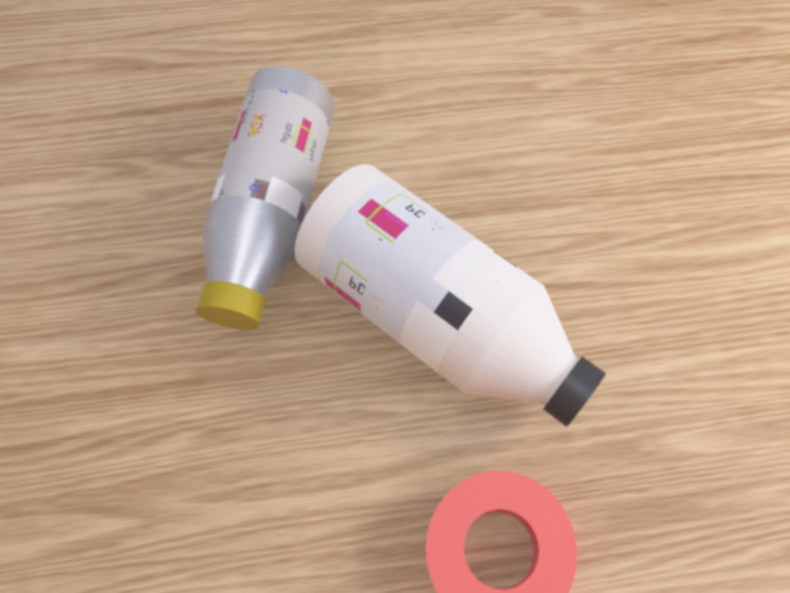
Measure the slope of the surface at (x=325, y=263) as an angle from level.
62 degrees.
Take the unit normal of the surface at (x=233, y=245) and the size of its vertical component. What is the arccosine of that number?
22 degrees.
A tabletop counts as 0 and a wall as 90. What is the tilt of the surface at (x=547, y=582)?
0 degrees.
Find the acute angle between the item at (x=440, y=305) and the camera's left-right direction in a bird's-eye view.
40 degrees.
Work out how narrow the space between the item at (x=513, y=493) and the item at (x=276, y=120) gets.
5 inches.
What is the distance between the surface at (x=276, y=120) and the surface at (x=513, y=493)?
8 inches.
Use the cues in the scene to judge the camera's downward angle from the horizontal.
67 degrees.
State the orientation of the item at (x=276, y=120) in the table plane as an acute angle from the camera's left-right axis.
80 degrees.
